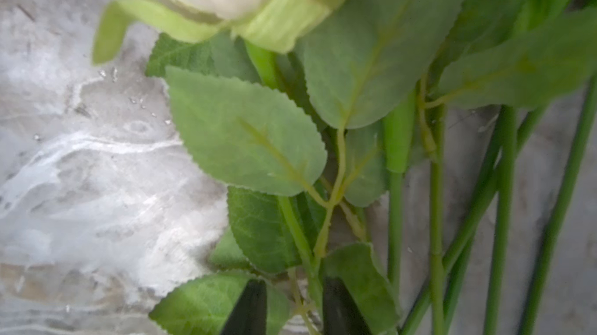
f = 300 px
measured fingertip distance to the thin stem located at (549, 241):
13.7 centimetres.
end effector lateral offset to the big leaf located at (368, 54):
Right: 2.0 centimetres.
claw tip to the green stem located at (499, 240) distance:
10.7 centimetres.
remaining gripper advance to the big leaf located at (368, 54):
2.1 centimetres.
